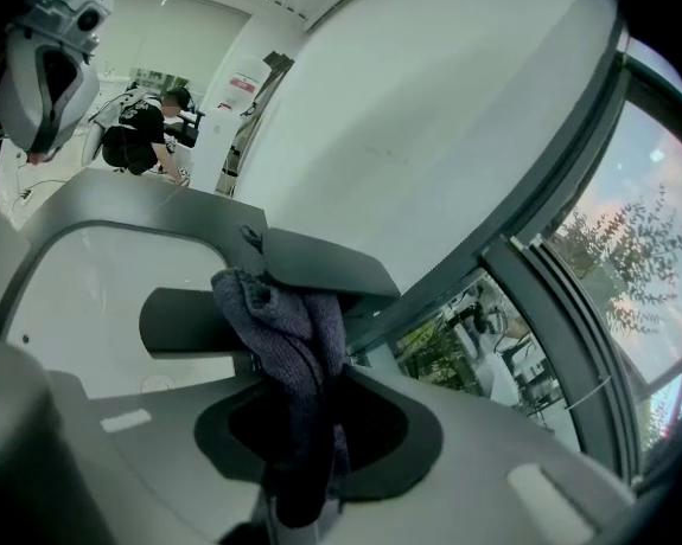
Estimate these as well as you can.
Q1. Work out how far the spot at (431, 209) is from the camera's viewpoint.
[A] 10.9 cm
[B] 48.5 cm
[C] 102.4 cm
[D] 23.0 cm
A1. D

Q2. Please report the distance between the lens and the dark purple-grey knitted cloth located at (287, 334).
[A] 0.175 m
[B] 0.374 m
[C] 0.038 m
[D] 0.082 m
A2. D

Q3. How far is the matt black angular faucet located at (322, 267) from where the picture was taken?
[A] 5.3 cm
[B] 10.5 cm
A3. B

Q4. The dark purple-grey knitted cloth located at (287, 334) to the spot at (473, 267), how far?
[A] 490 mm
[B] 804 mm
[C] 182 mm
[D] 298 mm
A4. A

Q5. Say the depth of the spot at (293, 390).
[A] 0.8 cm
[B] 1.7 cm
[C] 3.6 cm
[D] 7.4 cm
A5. D

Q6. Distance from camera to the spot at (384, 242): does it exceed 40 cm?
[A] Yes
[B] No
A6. B

